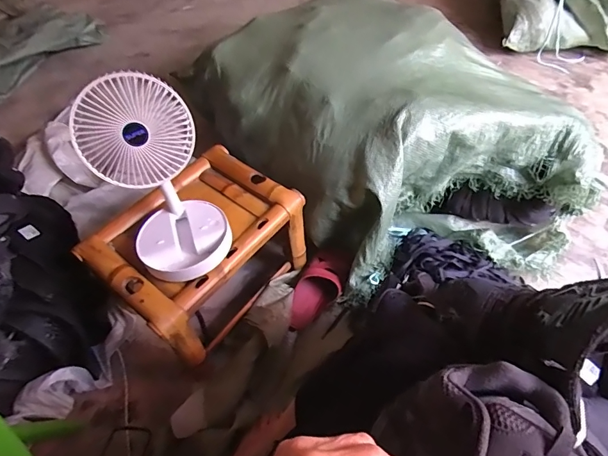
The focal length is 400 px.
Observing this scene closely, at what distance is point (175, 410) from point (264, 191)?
0.450m

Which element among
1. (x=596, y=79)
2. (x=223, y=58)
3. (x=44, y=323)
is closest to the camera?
(x=44, y=323)

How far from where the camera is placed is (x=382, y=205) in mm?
749

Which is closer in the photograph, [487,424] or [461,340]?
[487,424]

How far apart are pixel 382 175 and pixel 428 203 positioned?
0.243 metres

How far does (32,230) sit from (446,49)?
0.966 m

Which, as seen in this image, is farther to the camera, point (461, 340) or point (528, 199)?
point (528, 199)

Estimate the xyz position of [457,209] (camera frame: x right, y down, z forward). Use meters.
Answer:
(0.390, -0.048, 1.016)

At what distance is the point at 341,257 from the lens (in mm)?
960

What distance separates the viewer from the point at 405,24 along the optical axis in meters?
0.923

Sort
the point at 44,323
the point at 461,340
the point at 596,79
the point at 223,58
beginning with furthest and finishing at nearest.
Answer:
the point at 596,79
the point at 223,58
the point at 44,323
the point at 461,340

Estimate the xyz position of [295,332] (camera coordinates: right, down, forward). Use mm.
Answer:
(-20, 231, 879)

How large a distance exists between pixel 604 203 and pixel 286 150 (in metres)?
0.921

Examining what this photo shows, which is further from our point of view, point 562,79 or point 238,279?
point 562,79

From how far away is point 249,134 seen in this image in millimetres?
981

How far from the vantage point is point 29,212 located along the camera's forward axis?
0.812m

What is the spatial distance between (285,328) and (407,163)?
1.341ft

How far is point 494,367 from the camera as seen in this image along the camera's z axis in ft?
1.014

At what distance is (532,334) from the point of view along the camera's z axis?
42.7cm

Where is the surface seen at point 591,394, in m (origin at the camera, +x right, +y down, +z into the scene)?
(0.261, 0.151, 0.362)

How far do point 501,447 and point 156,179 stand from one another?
554 millimetres

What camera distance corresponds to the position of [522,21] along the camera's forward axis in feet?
4.921

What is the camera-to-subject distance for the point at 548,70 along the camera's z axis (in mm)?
1568
